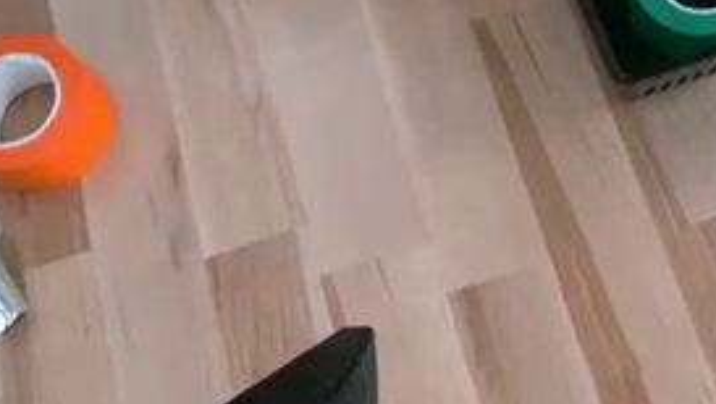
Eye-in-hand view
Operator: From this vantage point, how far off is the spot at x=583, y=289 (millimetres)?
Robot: 325 mm
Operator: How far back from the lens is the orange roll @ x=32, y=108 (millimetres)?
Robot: 398 mm
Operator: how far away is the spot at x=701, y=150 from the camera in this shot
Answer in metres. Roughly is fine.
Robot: 0.33 m
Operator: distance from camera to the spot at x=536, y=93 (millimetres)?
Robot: 355 mm
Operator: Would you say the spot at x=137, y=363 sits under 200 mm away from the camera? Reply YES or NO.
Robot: NO
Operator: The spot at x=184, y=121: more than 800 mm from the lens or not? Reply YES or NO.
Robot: NO
